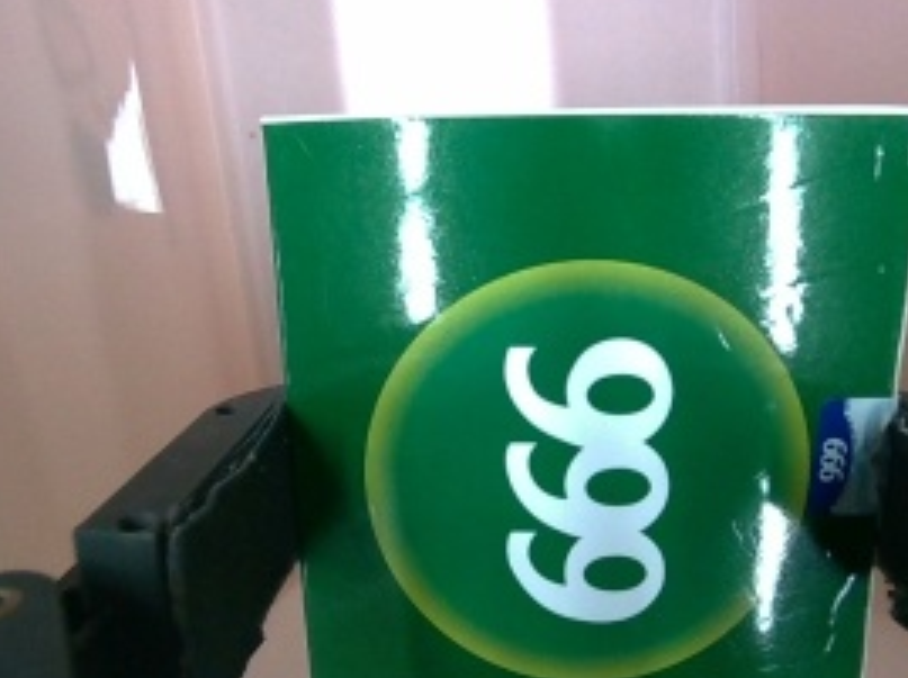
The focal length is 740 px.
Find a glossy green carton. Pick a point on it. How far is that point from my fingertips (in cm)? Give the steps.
Where the fingertips would meet: at (573, 423), depth ≈ 11.2 cm
Glossy green carton: at (595, 315), depth ≈ 8.2 cm
Ahead = object depth - fingertip depth = 8.2 - 11.2 = -3.0 cm
Right of the fingertips ≈ 0.0 cm
Down from the fingertips ≈ -1.4 cm
Total distance = sqrt(ahead^2 + right^2 + down^2) = sqrt((-3.0)^2 + 0.0^2 + (-1.4)^2) = 3.3 cm
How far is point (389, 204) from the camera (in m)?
0.08
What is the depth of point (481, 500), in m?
0.09
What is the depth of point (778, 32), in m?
0.20
